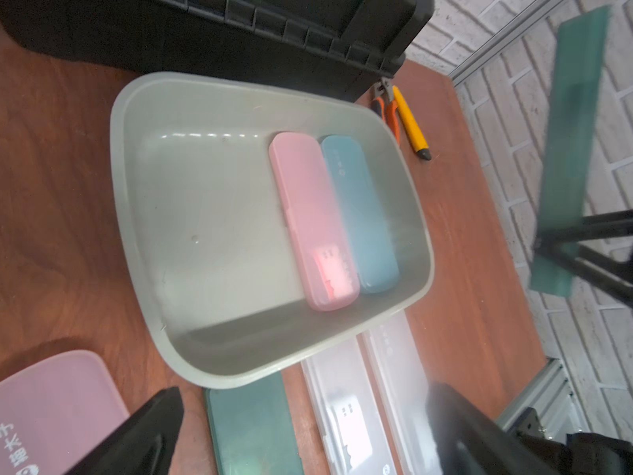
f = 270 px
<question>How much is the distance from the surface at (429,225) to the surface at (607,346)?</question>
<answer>Measured point to point, the surface at (429,225) and the surface at (607,346) are 18.7 in apart.</answer>
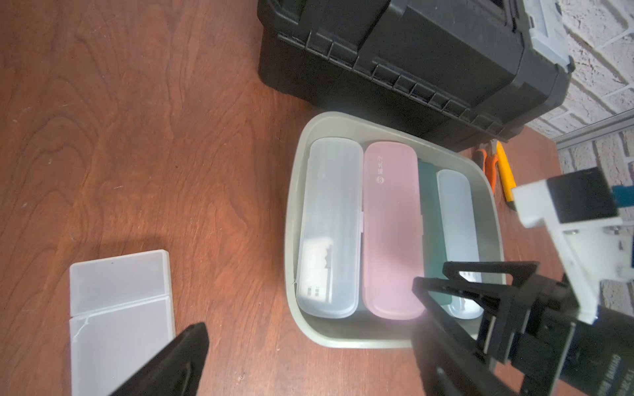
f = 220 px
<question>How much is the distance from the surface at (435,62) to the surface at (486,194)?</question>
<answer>Measured point to point, the surface at (435,62) and the surface at (486,194) are 9.6 in apart.</answer>
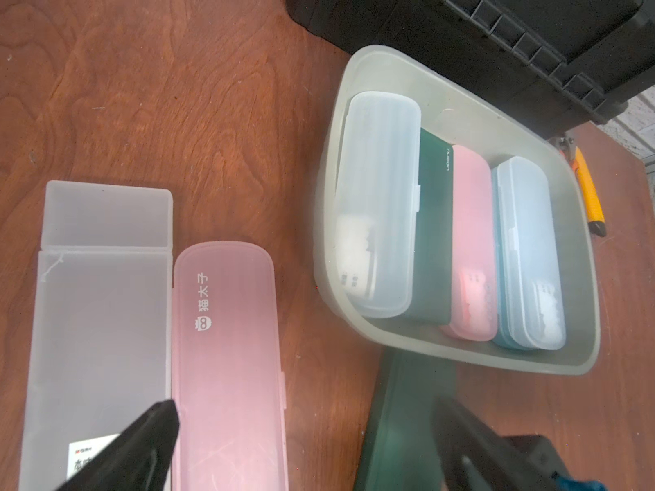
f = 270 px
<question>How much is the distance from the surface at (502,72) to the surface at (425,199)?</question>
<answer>Measured point to point, the surface at (502,72) and the surface at (425,199) are 6.4 in apart.</answer>
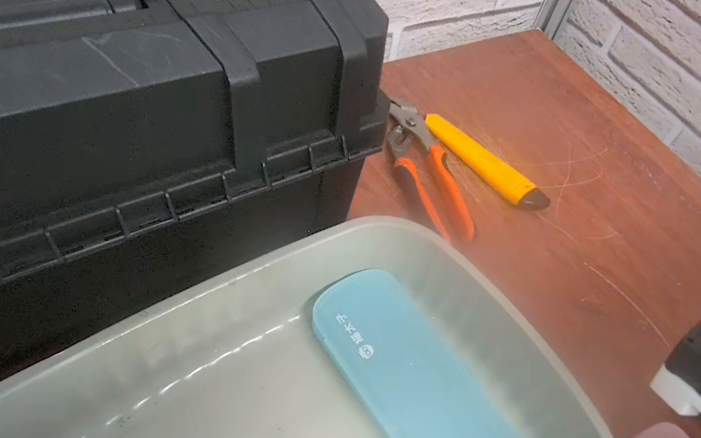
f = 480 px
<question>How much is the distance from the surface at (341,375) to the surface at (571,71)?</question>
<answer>Measured point to point, the surface at (341,375) and the surface at (571,71) are 21.6 in apart.</answer>
